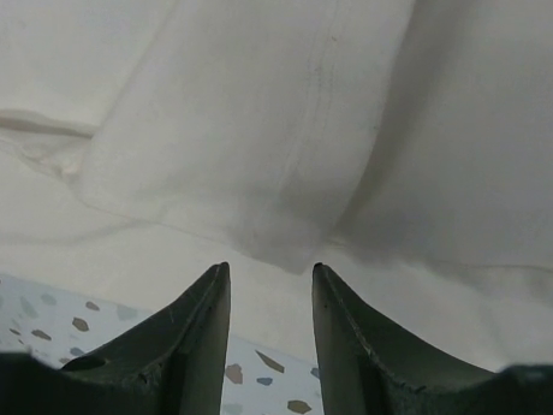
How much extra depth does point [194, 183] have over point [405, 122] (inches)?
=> 1.2
